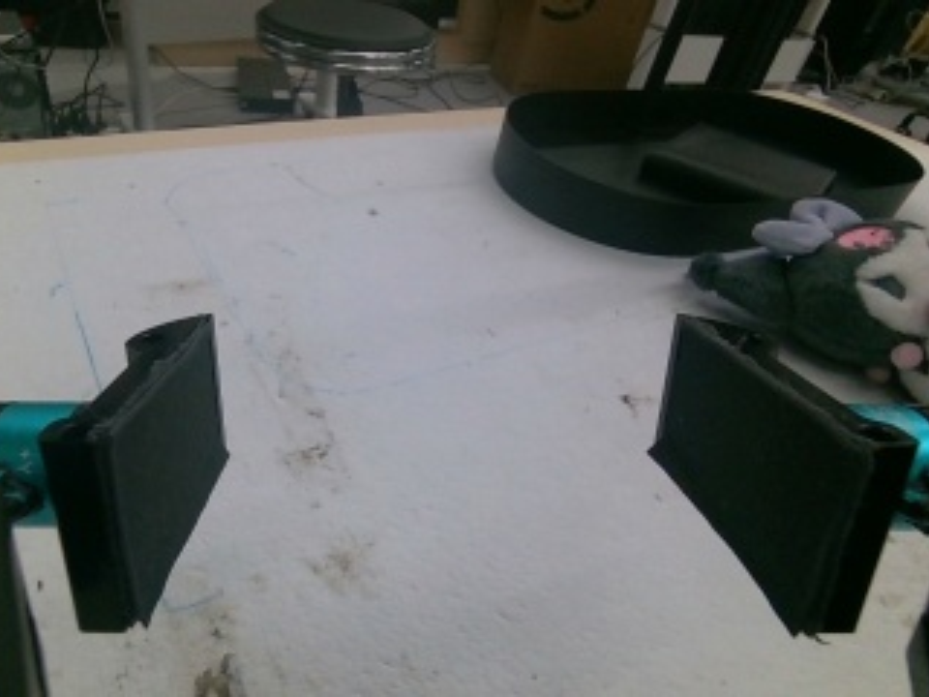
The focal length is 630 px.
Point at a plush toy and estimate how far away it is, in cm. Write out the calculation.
Location: (849, 280)
Edge pixels: (844, 360), (919, 226)
Apparent size = √((919 − 844)² + (360 − 226)²) = 154 px
Physical size ≈ 6.0 cm
Depth = focal length × physical size ÷ apparent size = 630 × 6.0 ÷ 154 = 24.5 cm
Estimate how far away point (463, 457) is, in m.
0.203
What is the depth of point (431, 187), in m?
0.354
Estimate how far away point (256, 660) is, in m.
0.147
